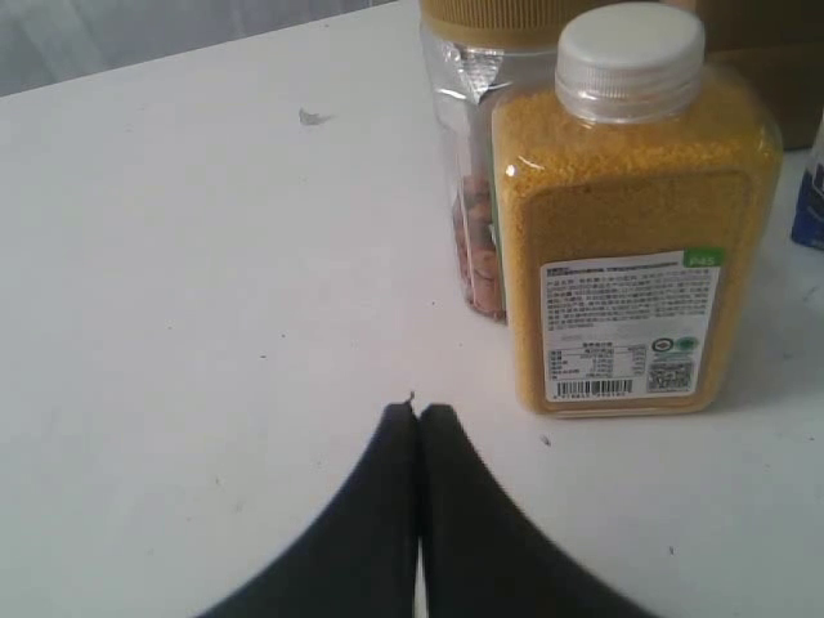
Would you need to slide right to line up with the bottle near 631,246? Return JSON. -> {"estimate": true}
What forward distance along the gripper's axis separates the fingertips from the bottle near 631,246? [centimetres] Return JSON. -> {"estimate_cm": 9.0}
